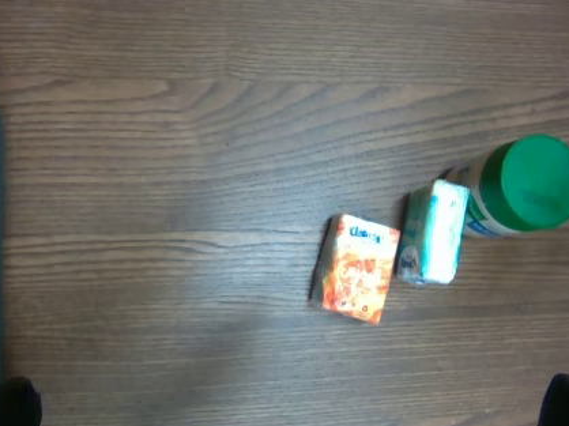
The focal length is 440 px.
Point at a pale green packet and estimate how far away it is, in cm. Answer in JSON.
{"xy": [428, 260], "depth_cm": 32.3}
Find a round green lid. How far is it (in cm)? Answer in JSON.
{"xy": [534, 183], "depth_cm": 30.0}
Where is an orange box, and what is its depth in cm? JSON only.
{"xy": [358, 256], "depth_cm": 33.6}
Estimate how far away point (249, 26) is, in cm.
36.6
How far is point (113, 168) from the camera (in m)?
0.341
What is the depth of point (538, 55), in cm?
40.5
